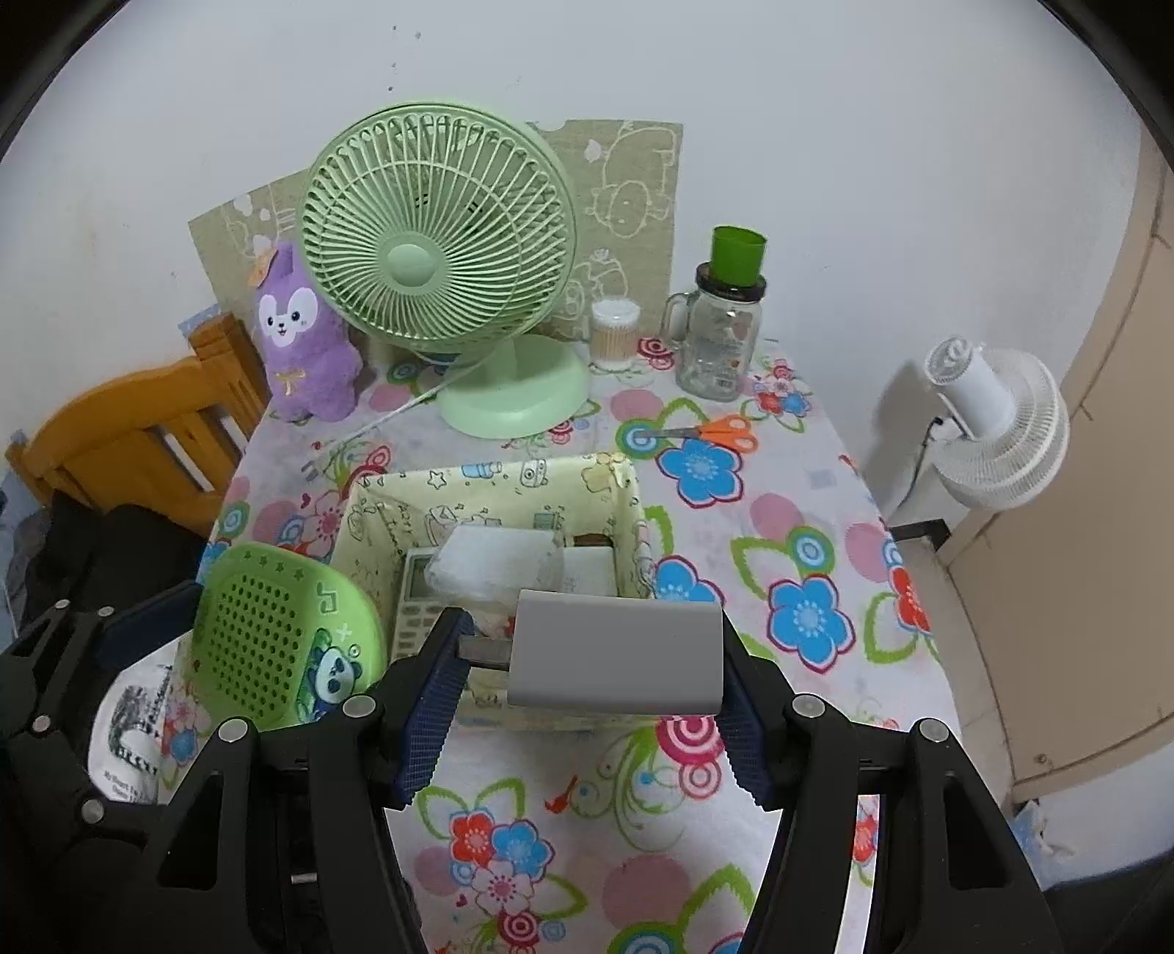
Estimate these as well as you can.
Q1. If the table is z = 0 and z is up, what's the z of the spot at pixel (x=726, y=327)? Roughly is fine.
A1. roughly 95 millimetres

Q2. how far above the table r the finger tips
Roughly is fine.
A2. roughly 187 millimetres

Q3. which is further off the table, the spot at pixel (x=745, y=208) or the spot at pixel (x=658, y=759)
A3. the spot at pixel (x=745, y=208)

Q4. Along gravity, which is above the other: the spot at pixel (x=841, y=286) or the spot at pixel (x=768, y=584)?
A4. the spot at pixel (x=841, y=286)

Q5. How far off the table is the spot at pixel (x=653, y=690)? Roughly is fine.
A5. roughly 222 millimetres

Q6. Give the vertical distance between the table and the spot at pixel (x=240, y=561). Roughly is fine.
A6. roughly 198 millimetres

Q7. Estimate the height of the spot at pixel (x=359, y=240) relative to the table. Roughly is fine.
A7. roughly 232 millimetres

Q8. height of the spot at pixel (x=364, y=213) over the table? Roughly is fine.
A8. roughly 251 millimetres

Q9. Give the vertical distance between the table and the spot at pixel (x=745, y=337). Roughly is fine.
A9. roughly 88 millimetres

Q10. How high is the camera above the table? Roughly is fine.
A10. roughly 312 millimetres

